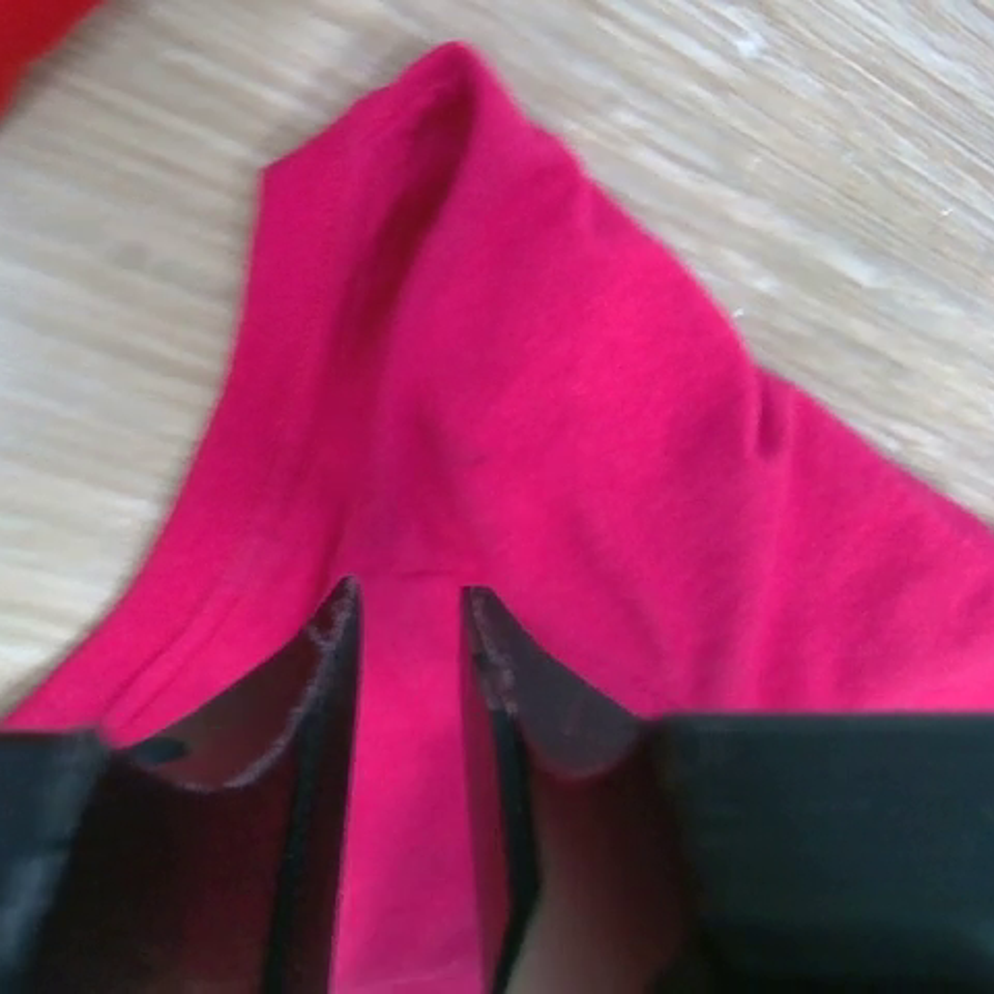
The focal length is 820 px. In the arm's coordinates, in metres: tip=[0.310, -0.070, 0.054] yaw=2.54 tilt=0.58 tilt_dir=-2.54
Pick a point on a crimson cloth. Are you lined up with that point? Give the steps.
Crimson cloth: at (487, 388)
Where the gripper would land: (378, 532)
Error right in the image ≈ 0.023 m
Error up in the image ≈ 0.032 m
Image right, in the arm's axes = (cos(yaw), sin(yaw)) = (cos(2.54), sin(2.54)) = (-0.824, 0.566)
Image up, in the arm's axes = (-sin(yaw), cos(yaw)) = (-0.566, -0.824)
Move = error right * image right + error up * image up = 0.023 * (-0.824, 0.566) + 0.032 * (-0.566, -0.824) = (-0.037, -0.013) m
Target = tip + move = (0.310, -0.070) + (-0.037, -0.013) = (0.273, -0.083) m
Distance to move = sqrt((-0.037)^2 + (-0.013)^2) = 0.039 m
Lined up (within 0.02 m)? 0.039 >= 0.02, so no
